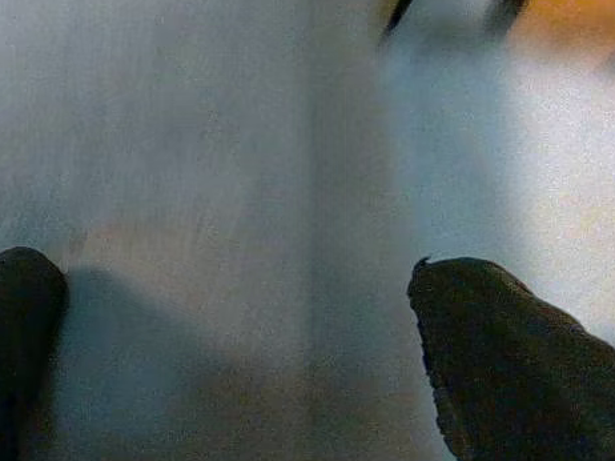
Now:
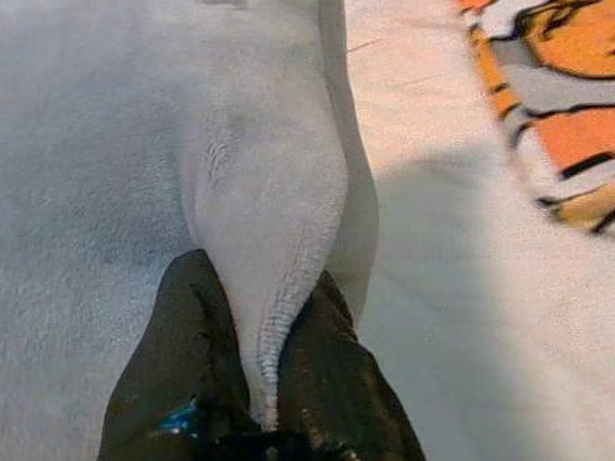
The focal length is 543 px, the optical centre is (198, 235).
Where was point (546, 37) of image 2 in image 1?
out of view
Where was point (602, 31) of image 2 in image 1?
out of view
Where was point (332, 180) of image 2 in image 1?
moved
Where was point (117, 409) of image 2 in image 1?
on the gripper
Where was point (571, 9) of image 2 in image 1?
out of view
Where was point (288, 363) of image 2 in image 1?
on the gripper
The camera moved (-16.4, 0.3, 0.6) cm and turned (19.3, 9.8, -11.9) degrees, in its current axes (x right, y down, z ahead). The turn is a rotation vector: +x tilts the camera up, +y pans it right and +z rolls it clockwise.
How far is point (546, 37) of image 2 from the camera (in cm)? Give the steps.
In image 1: out of view, so can't triangulate
Depth ≈ 38.5 cm
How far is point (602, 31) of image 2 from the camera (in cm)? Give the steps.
In image 1: out of view, so can't triangulate
Depth ≈ 35.5 cm
